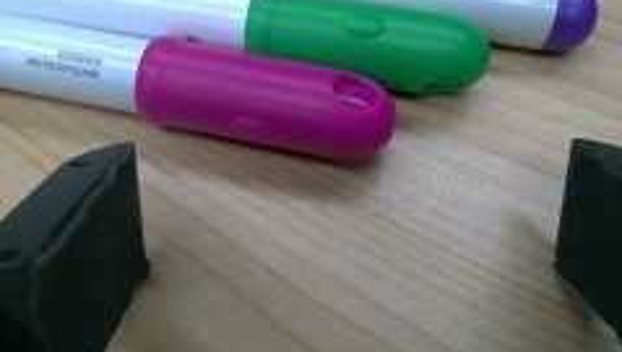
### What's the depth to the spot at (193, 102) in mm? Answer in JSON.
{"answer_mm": 103}

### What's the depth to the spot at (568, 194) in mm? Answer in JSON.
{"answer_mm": 88}

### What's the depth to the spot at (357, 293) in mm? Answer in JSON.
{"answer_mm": 104}

